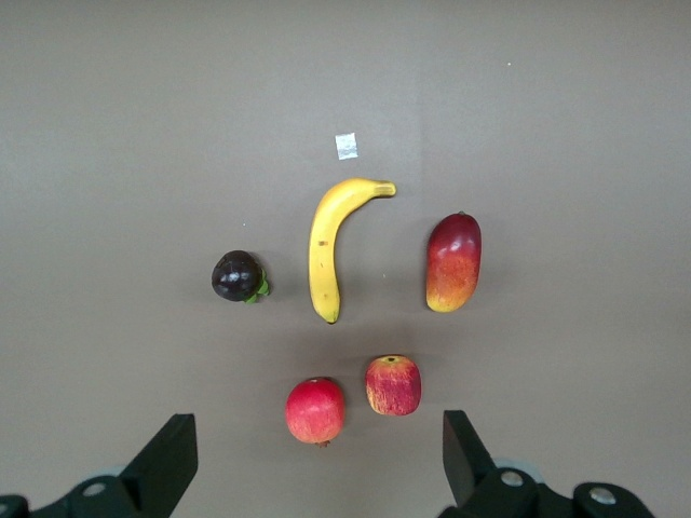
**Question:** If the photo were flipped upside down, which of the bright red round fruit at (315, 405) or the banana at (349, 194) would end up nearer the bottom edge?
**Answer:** The banana

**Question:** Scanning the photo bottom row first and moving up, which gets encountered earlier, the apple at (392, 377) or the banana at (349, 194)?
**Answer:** The apple

